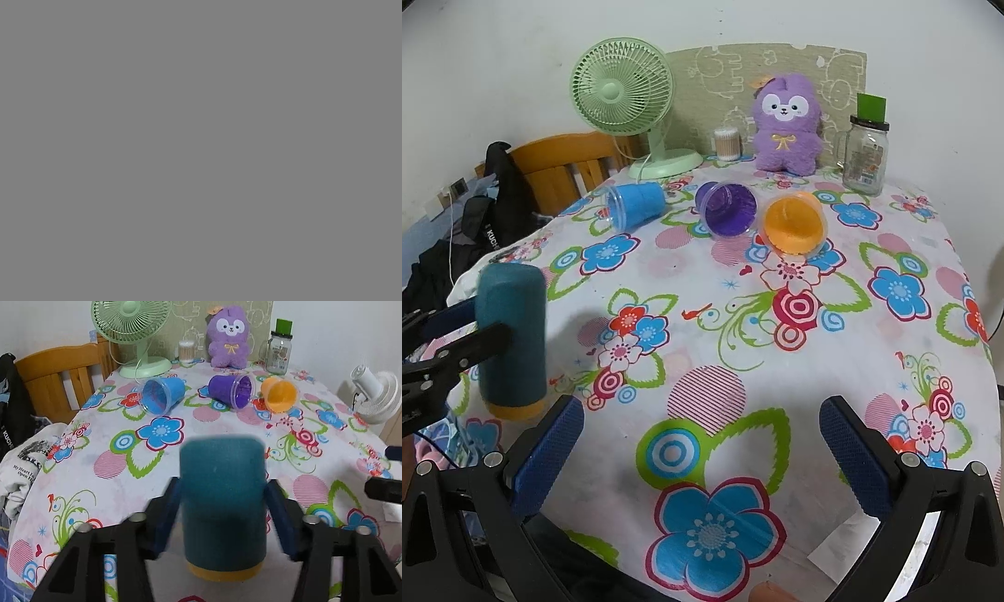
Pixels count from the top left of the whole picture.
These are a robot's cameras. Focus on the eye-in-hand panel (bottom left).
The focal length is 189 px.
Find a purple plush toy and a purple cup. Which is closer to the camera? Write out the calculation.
Purple plush toy: pixel (228, 340), depth ≈ 54.9 cm
Purple cup: pixel (233, 392), depth ≈ 34.6 cm
Depths: 34.6 < 54.9
Answer: purple cup
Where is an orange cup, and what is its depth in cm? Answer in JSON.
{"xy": [281, 396], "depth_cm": 40.4}
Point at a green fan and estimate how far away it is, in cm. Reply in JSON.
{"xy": [133, 319], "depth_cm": 36.9}
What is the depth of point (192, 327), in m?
0.59
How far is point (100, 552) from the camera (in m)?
0.06
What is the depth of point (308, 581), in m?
0.04
